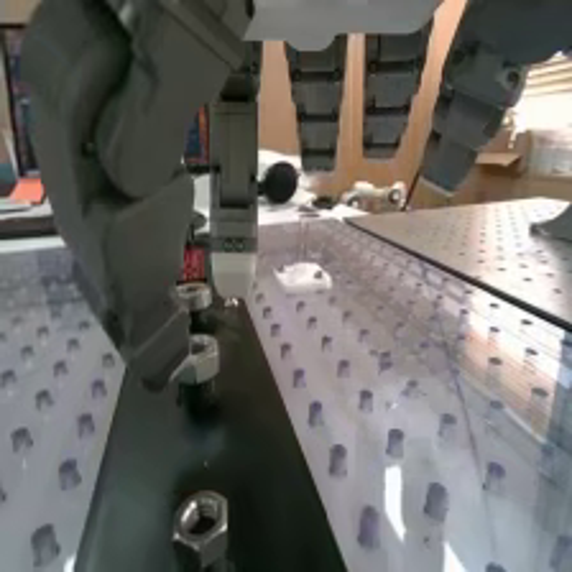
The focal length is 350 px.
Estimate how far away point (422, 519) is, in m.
0.109
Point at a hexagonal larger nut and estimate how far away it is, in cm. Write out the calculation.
Location: (200, 524)
Opposite edges: (174, 529), (225, 529)
Span in the image = 225 - 174 = 51 px
Physical span ≈ 1.2 cm
Distance = focal length × physical span / span in the image = 350 × 1.2 / 51 = 8.2 cm
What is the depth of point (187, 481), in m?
0.112
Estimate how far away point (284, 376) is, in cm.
17.7
